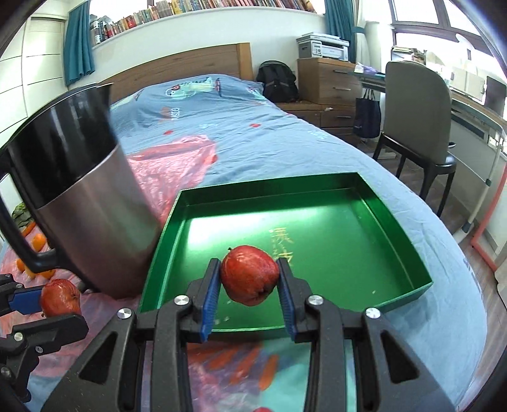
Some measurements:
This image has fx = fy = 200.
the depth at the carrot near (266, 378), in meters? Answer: 0.121 m
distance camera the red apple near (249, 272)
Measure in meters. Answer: 0.098 m
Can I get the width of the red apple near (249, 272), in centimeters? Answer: 3.2 cm
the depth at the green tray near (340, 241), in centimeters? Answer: 22.7 cm
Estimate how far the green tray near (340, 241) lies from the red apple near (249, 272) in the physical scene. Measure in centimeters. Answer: 17.5 cm
